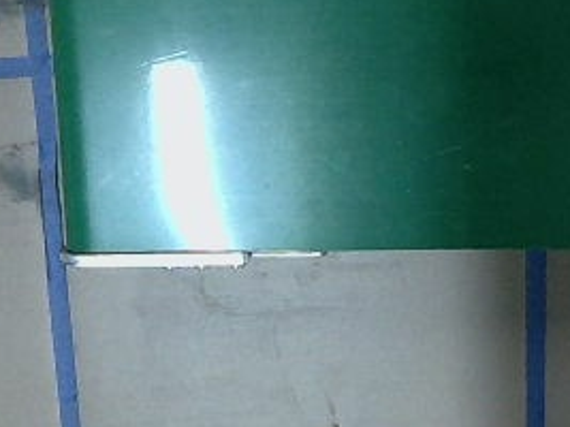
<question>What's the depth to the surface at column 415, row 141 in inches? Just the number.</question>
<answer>15.8</answer>
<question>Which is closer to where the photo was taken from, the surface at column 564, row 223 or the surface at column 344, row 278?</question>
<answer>surface at column 564, row 223</answer>
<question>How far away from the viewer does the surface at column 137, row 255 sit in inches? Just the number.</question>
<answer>16.9</answer>
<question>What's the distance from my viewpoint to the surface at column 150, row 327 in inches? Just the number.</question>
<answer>20.2</answer>
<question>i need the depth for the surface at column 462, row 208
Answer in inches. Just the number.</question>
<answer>15.9</answer>
